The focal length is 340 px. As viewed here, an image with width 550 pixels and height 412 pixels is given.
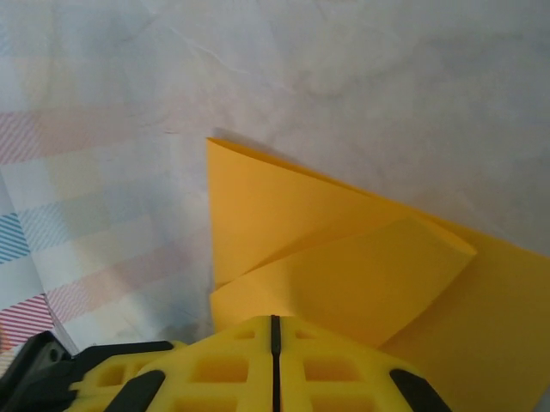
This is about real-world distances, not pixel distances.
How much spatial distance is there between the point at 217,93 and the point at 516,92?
7.3 cm

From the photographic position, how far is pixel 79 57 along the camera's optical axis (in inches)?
6.49

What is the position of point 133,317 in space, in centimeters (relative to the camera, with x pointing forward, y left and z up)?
(23.8, 9.7, -7.8)

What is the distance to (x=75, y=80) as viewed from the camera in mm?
178

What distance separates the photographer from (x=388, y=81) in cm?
6.2

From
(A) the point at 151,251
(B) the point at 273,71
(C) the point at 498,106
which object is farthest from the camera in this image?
(A) the point at 151,251

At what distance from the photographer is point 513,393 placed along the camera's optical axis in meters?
0.06

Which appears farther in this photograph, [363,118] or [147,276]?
[147,276]

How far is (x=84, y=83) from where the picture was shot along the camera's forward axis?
0.560 feet

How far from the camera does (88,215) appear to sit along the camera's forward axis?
9.55 inches

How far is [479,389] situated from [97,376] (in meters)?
0.13

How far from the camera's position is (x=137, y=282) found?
0.681 feet

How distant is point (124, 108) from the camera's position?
14.6 centimetres

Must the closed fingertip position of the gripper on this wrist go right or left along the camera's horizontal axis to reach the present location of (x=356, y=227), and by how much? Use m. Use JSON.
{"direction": "right", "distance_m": 0.018}

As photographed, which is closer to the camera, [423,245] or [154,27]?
[423,245]

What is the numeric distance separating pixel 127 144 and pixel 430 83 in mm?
135

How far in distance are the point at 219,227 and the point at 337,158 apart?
0.187 feet

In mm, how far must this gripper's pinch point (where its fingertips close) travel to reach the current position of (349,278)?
28

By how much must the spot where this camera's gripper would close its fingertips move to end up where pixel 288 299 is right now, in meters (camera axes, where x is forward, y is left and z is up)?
(0.006, -0.004, 0.008)

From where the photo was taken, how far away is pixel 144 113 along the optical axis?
13.4 centimetres

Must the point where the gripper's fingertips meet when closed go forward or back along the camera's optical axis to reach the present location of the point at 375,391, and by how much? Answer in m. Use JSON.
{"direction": "back", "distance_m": 0.036}

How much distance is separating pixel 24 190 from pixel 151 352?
39.8 centimetres

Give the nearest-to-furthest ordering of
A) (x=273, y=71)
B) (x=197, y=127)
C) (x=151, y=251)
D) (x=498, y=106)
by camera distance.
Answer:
(x=498, y=106)
(x=273, y=71)
(x=197, y=127)
(x=151, y=251)

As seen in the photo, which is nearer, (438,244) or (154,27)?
(438,244)

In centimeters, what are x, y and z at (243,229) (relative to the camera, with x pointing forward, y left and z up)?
(10.8, 0.9, -0.7)

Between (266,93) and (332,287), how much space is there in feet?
0.17

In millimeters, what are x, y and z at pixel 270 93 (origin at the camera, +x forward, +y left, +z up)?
(84, 0, 28)
